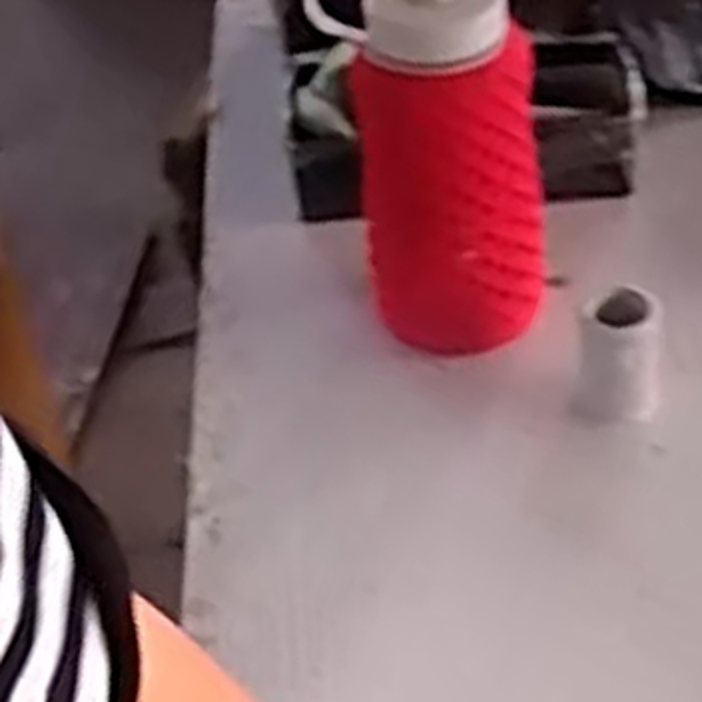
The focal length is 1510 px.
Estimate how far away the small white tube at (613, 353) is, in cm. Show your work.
Edges: (621, 285), (616, 421)
Real span ~ 7.2 cm
Span in the image = sqrt((621 - 616)**2 + (421 - 285)**2) = 136 px
Depth = focal length * real span / span in the image = 1510 * 7.2 / 136 = 79.9 cm
